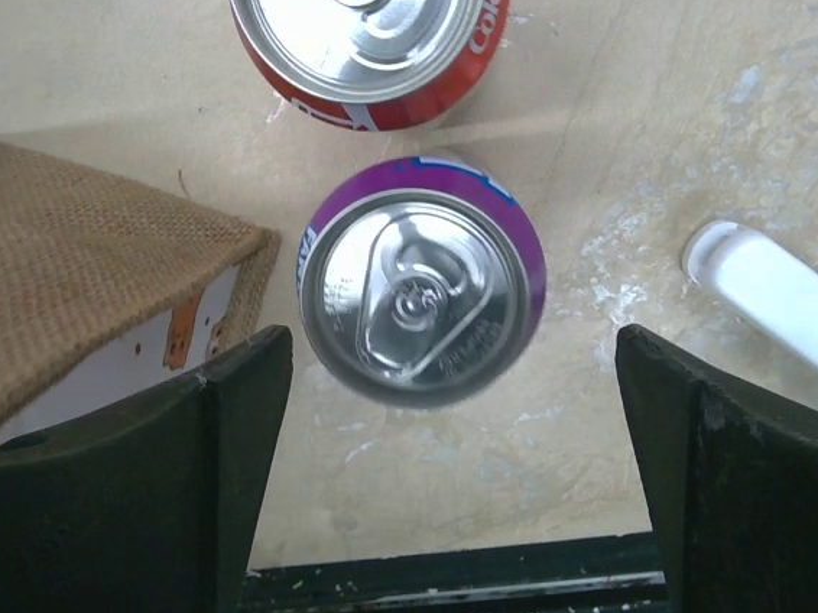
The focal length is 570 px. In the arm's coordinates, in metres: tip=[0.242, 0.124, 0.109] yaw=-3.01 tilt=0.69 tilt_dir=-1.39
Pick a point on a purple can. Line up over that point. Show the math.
Purple can: at (421, 278)
Where the gripper would land: (454, 338)
Error right in the image ≈ -0.007 m
Error up in the image ≈ 0.019 m
Image right, in the arm's axes = (cos(yaw), sin(yaw)) = (cos(-3.01), sin(-3.01)) = (-0.991, -0.131)
Image up, in the arm's axes = (-sin(yaw), cos(yaw)) = (0.131, -0.991)
Move = error right · image right + error up · image up = -0.007 · (-0.991, -0.131) + 0.019 · (0.131, -0.991) = (0.009, -0.018) m
Target = tip + move = (0.242, 0.124) + (0.009, -0.018) = (0.251, 0.106) m
Distance to move = √(0.009² + (-0.018)²) = 0.02012 m
Lined up before the move (within 0.02 m)? 0.02012 ≥ 0.02, so no
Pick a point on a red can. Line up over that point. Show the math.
Red can: at (366, 18)
Where the gripper would land: (454, 338)
Error right in the image ≈ -0.016 m
Error up in the image ≈ 0.075 m
Image right, in the arm's axes = (cos(yaw), sin(yaw)) = (cos(-3.01), sin(-3.01)) = (-0.991, -0.131)
Image up, in the arm's axes = (-sin(yaw), cos(yaw)) = (0.131, -0.991)
Move = error right · image right + error up · image up = -0.016 · (-0.991, -0.131) + 0.075 · (0.131, -0.991) = (0.026, -0.072) m
Target = tip + move = (0.242, 0.124) + (0.026, -0.072) = (0.268, 0.052) m
Distance to move = √(0.026² + (-0.072)²) = 0.077 m
Lined up before the move (within 0.02 m)? 0.077 ≥ 0.02, so no
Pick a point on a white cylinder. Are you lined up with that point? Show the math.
White cylinder: at (804, 314)
Where the gripper would land: (454, 338)
Error right in the image ≈ 0.128 m
Error up in the image ≈ -0.011 m (measured in the arm's xy plane; from this camera angle, the point appears above the landing spot)
Image right, in the arm's axes = (cos(yaw), sin(yaw)) = (cos(-3.01), sin(-3.01)) = (-0.991, -0.131)
Image up, in the arm's axes = (-sin(yaw), cos(yaw)) = (0.131, -0.991)
Move = error right · image right + error up · image up = 0.128 · (-0.991, -0.131) + (-0.011) · (0.131, -0.991) = (-0.128, -0.006) m
Target = tip + move = (0.242, 0.124) + (-0.128, -0.006) = (0.114, 0.118) m
Distance to move = √((-0.128)² + (-0.006)²) = 0.128 m
Lined up (within 0.02 m)? 0.128 ≥ 0.02, so no
